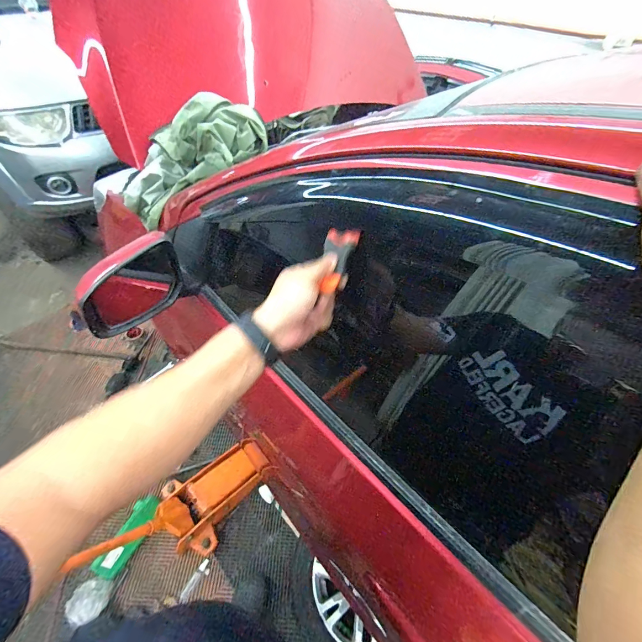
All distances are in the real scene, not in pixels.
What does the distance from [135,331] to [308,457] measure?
1.330 metres

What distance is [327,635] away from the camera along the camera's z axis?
3.485ft

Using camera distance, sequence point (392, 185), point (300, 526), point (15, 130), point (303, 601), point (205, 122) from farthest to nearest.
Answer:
1. point (15, 130)
2. point (300, 526)
3. point (303, 601)
4. point (205, 122)
5. point (392, 185)

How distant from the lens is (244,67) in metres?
2.156

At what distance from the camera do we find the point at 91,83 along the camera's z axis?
906 mm

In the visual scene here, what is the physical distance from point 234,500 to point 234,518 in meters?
0.084

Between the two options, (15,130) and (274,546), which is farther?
(15,130)

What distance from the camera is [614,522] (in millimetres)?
214

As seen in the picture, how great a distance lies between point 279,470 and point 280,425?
0.190 m

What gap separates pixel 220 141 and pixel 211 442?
4.370ft

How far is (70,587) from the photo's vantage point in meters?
1.215

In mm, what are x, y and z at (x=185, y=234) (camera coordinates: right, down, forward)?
(-289, -184, 704)

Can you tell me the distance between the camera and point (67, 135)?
1888mm

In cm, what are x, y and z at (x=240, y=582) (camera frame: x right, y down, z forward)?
(-31.6, 102.1, 128.9)

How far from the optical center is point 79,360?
79.89 inches

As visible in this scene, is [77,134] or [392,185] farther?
[77,134]

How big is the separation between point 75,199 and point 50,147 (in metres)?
0.307

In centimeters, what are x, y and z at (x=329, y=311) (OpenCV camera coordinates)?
(1.0, -1.2, 42.3)

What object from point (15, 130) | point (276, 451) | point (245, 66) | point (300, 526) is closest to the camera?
point (300, 526)

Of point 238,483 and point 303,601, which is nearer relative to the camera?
point 303,601

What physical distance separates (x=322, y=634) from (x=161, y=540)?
731 millimetres

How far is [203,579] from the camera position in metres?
1.280

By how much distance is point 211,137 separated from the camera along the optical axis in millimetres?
813
